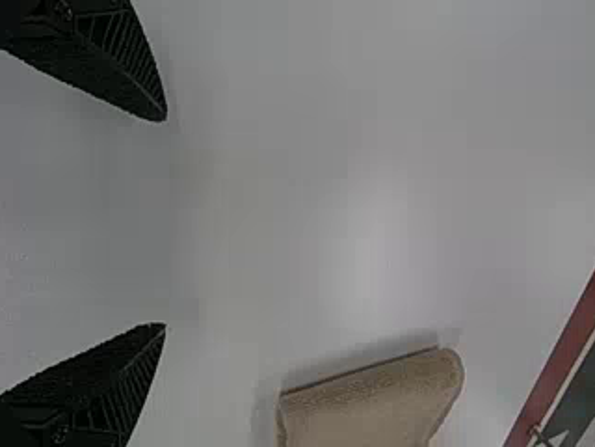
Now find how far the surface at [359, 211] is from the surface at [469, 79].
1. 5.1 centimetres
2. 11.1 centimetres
2.

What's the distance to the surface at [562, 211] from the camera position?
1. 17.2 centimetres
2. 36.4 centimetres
2.

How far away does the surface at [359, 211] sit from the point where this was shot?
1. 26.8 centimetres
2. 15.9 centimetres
1.

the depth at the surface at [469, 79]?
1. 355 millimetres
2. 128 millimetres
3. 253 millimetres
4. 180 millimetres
3.

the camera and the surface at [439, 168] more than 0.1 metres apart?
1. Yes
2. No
1.

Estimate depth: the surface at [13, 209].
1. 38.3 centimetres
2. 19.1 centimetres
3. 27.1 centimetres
2.

